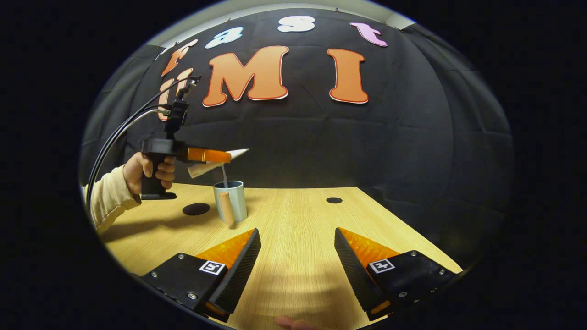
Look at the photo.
The camera is separated from the tabletop near (298,215) by 36.3 cm.
The surface at (385,118) lies at roughly 47.0 cm from the camera.
From the viewpoint of this photo, the cup near (234,199) is 30.7 cm away.
The cup near (234,199) and the dark round coaster near (196,209) sit about 17.8 cm from each other.
